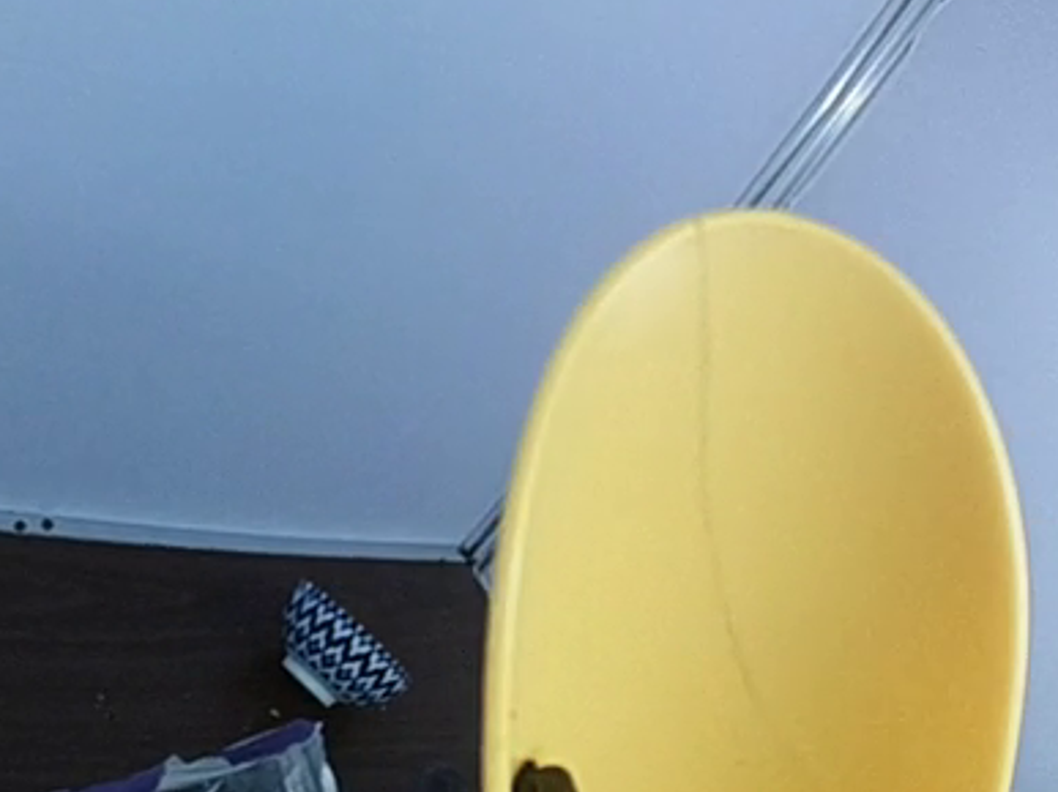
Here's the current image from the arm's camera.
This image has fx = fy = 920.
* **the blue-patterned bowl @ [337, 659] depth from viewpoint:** 62 cm.
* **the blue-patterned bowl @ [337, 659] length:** 10 cm.
